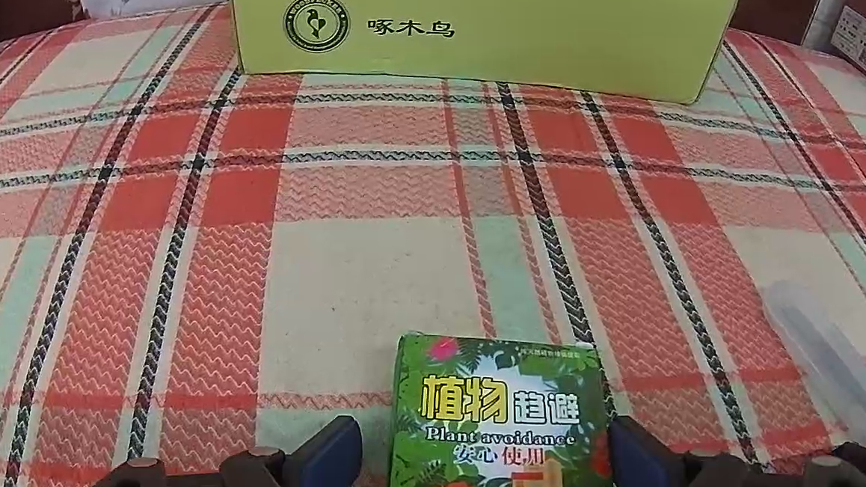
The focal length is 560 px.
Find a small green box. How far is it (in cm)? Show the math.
Location: (502, 447)
Edges: (389, 446), (608, 451)
Size in pixels = √((608 − 389)² + (451 − 446)²) = 219 px
Actual size ≈ 5.6 cm
Distance = focal length × actual size ÷ size in pixels = 560 × 5.6 ÷ 219 = 14.3 cm
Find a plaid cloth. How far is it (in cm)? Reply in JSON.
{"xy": [265, 264], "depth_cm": 19.9}
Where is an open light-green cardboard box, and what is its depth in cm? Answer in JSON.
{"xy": [476, 9], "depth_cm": 26.3}
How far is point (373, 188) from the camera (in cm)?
23.2
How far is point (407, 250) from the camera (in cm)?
21.2
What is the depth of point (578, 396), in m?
0.148
